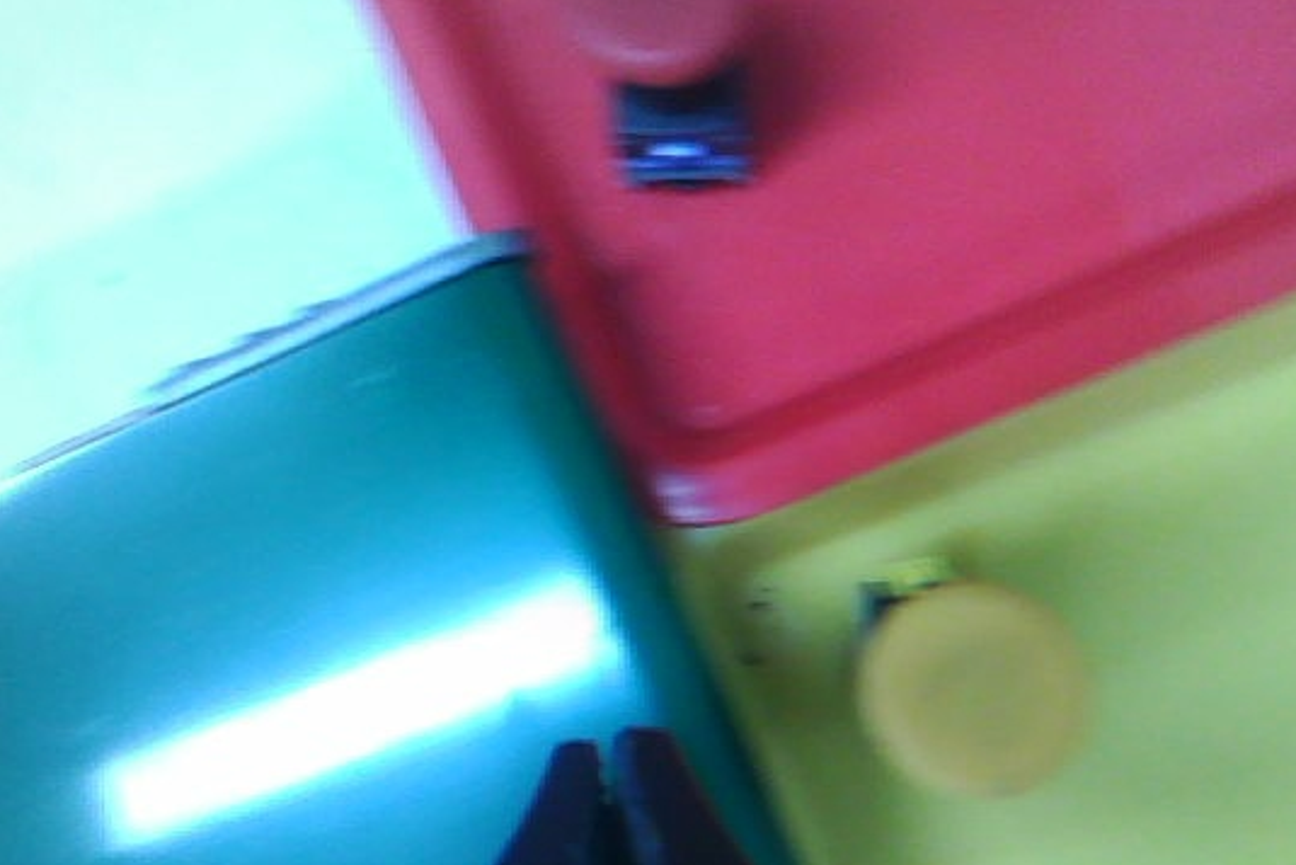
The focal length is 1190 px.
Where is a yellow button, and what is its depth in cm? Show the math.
Location: (970, 679)
Edge pixels: (858, 688), (1088, 688)
Apparent span = 1088 - 858 = 230 px
Physical span ≈ 3.9 cm
Depth = focal length · physical span / apparent span = 1190 · 3.9 / 230 = 20.2 cm
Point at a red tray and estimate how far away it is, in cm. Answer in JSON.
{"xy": [1045, 163], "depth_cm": 28.4}
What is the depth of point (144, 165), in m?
0.32
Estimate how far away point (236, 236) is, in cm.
31.1
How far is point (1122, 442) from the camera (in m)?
0.28
